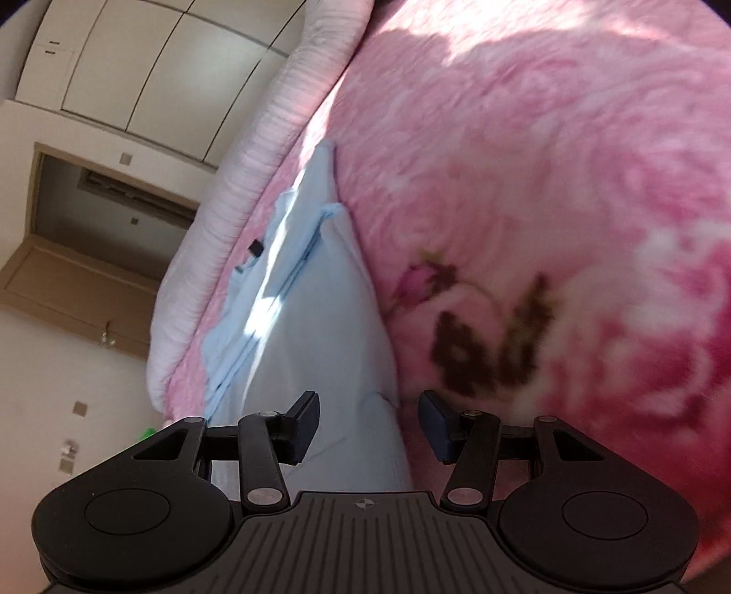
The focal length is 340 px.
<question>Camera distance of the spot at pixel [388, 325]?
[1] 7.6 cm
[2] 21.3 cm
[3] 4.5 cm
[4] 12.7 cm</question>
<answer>[2] 21.3 cm</answer>
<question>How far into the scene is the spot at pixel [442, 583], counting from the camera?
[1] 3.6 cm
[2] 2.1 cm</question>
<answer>[1] 3.6 cm</answer>
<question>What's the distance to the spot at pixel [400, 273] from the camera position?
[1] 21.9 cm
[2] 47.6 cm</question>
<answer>[1] 21.9 cm</answer>
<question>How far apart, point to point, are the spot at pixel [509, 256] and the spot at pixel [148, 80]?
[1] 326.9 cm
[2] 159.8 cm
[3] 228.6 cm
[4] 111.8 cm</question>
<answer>[3] 228.6 cm</answer>
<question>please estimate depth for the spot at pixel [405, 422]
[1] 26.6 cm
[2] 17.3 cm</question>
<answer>[2] 17.3 cm</answer>
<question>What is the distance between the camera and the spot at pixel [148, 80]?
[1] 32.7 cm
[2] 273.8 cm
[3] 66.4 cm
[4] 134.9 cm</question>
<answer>[4] 134.9 cm</answer>
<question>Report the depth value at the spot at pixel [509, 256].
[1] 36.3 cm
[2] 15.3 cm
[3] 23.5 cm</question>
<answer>[2] 15.3 cm</answer>
